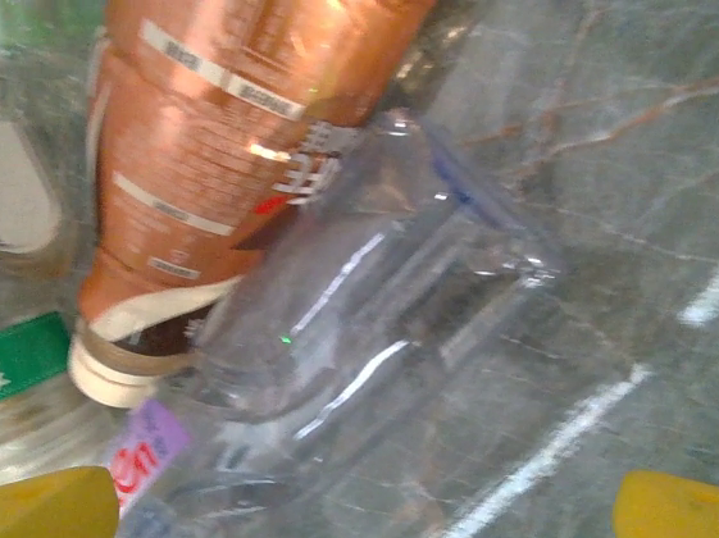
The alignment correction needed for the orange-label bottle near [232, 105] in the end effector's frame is 0.024 m to the left and 0.065 m up.
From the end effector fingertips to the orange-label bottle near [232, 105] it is 0.075 m.
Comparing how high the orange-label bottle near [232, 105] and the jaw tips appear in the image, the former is higher.
